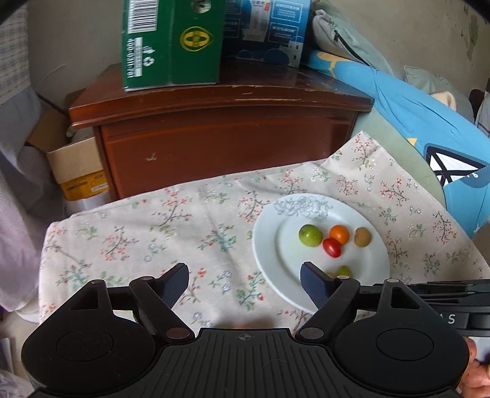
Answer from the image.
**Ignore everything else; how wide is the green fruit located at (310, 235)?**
34 mm

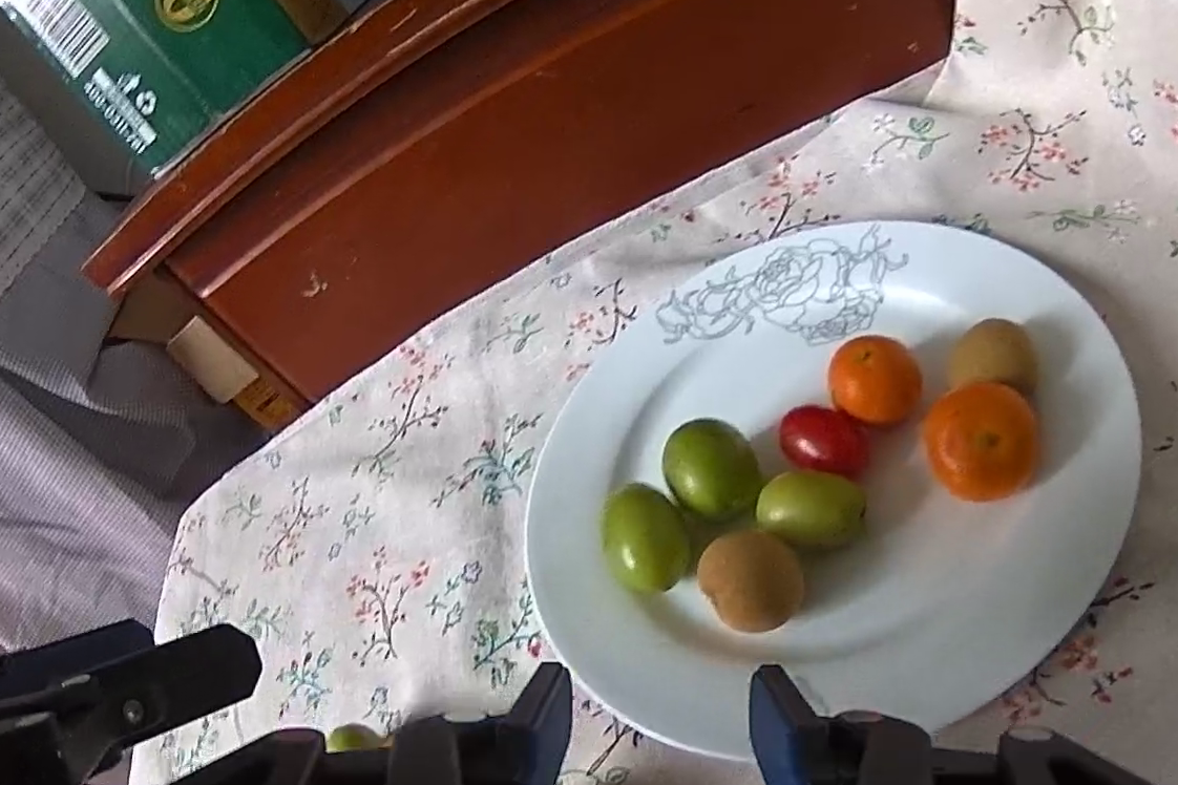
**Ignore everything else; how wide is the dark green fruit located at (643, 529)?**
26 mm

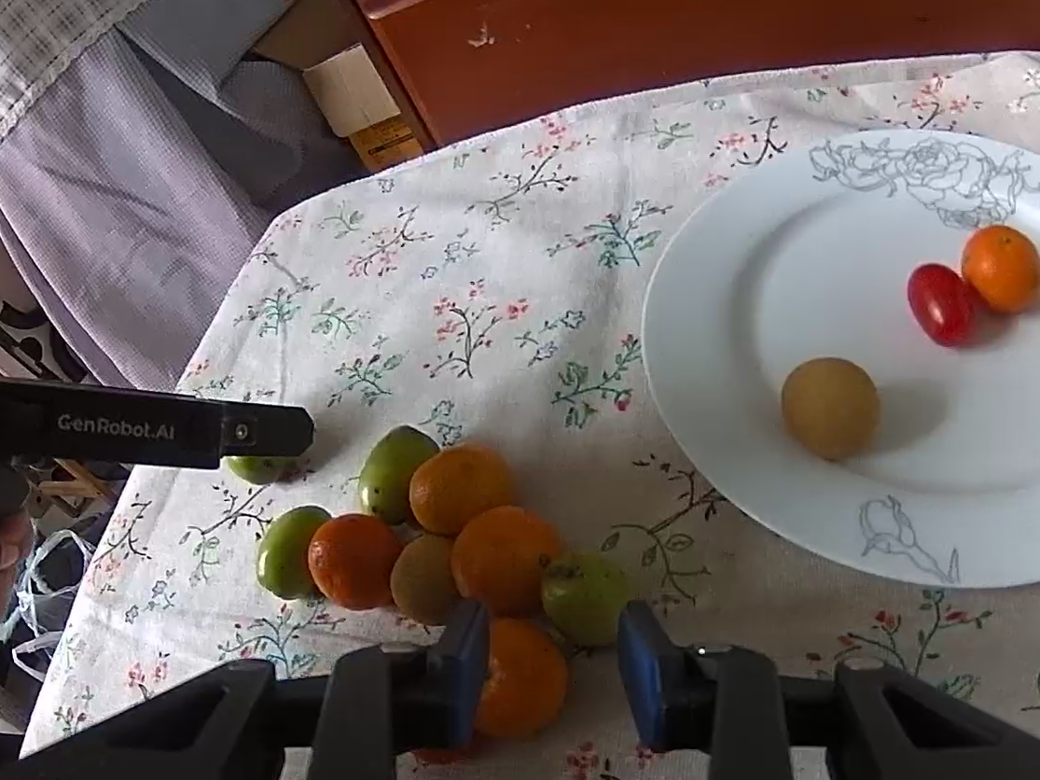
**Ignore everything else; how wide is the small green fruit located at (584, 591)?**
23 mm

